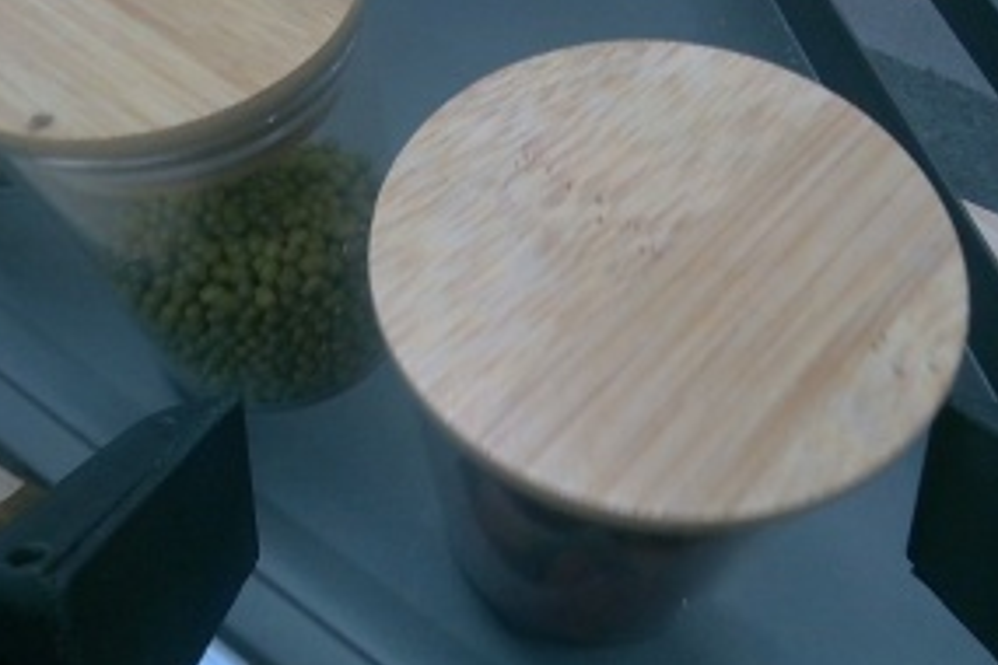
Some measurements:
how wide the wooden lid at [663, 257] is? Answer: Side to side, the width of the wooden lid at [663, 257] is about 63 millimeters.
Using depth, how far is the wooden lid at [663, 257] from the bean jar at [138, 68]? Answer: The distance of the wooden lid at [663, 257] from the bean jar at [138, 68] is about 72 millimeters.
